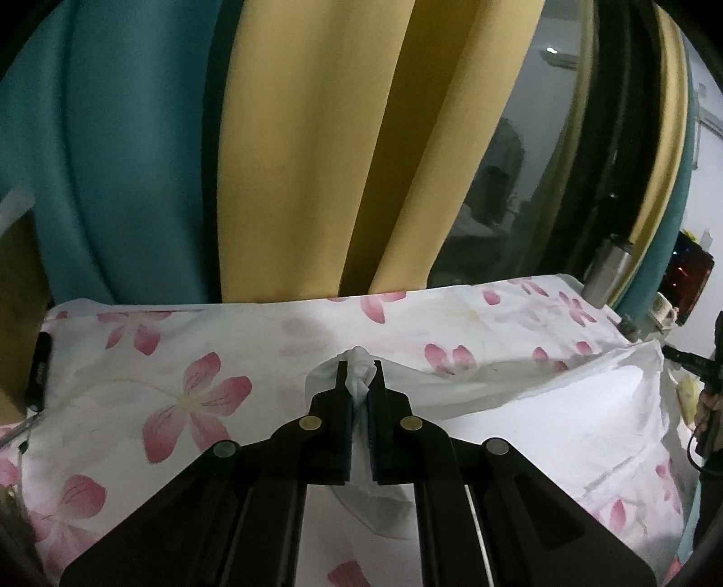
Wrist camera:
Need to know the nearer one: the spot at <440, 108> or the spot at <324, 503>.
The spot at <324, 503>

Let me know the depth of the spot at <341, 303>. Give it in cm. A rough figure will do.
32 centimeters

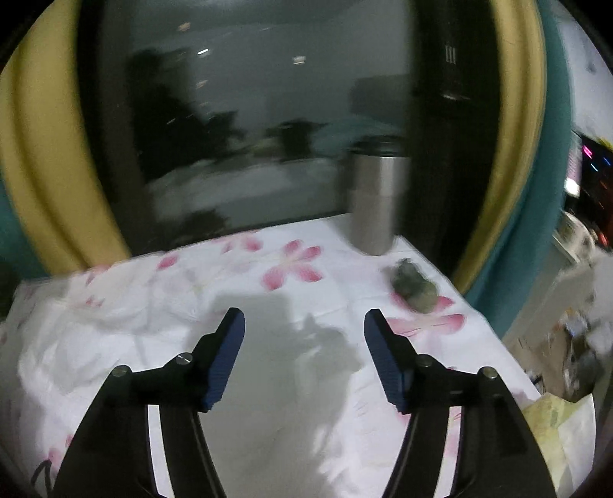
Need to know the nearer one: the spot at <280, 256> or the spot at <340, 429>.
The spot at <340, 429>

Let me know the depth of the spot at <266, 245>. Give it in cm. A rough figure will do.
38 centimeters

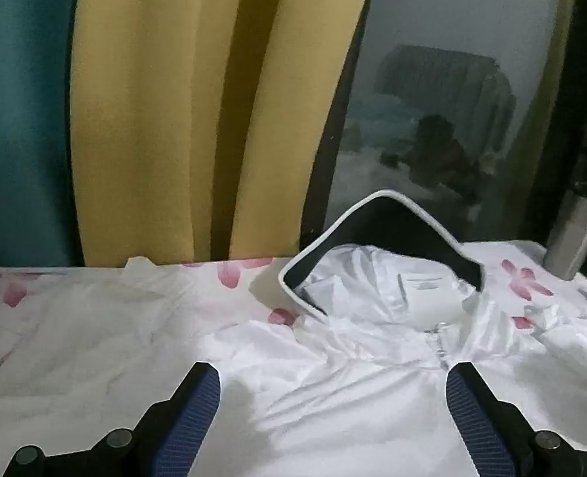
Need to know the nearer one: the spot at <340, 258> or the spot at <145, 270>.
The spot at <145, 270>

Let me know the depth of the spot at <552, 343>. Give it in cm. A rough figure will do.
31 centimeters

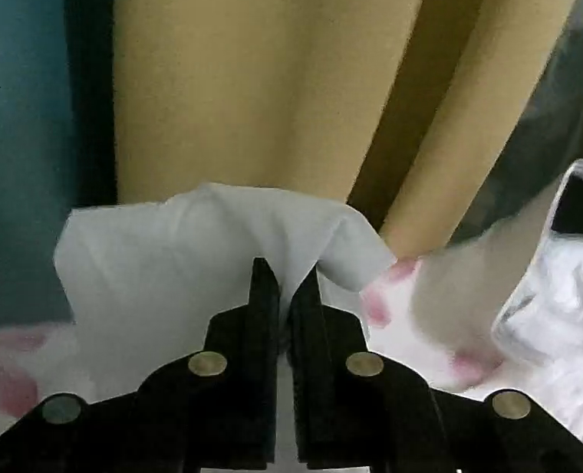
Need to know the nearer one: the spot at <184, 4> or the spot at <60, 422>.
The spot at <60, 422>

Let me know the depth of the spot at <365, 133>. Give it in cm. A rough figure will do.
22 centimeters

